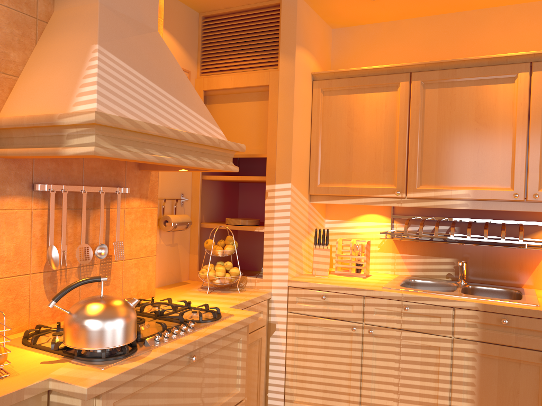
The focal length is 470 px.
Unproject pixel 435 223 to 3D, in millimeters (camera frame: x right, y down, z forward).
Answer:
(940, 119, 2677)

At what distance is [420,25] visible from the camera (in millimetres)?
2965

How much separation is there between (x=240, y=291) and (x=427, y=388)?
1116mm

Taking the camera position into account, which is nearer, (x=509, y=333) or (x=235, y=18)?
(x=509, y=333)

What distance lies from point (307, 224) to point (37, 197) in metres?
1.60

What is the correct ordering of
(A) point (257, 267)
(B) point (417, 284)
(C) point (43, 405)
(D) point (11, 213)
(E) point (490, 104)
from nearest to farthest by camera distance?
(C) point (43, 405) → (D) point (11, 213) → (E) point (490, 104) → (B) point (417, 284) → (A) point (257, 267)

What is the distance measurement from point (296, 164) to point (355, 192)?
1.31ft

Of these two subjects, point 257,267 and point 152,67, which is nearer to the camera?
point 152,67

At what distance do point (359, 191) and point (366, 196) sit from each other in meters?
0.05

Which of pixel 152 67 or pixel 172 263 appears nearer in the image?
pixel 152 67

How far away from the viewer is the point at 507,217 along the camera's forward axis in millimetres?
2743

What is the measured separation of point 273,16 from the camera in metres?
2.80

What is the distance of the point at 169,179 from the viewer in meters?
2.82

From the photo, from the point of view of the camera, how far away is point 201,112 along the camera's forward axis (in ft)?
6.85

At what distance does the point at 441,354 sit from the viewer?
2.34 m

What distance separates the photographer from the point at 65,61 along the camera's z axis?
66.5 inches

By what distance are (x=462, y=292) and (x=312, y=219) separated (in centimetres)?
98

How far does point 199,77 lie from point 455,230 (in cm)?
187

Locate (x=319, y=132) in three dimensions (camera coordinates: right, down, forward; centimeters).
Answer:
(30, -44, 292)

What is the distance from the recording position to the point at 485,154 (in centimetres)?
250

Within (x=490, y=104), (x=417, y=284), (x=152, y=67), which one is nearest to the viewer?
(x=152, y=67)

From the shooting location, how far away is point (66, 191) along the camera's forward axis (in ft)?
6.36

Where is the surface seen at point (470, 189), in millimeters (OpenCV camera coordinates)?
(1075, -73, 2526)
